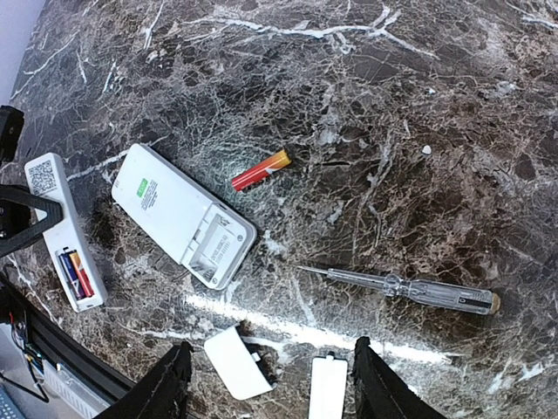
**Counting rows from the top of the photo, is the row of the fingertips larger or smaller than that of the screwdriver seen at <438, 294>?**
Larger.

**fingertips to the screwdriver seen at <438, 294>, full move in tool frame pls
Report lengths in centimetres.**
Right 10 centimetres, down 2 centimetres, forward 5 centimetres.

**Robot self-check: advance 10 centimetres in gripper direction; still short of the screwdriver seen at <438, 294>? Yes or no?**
No.

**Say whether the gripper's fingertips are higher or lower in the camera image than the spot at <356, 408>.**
Higher.

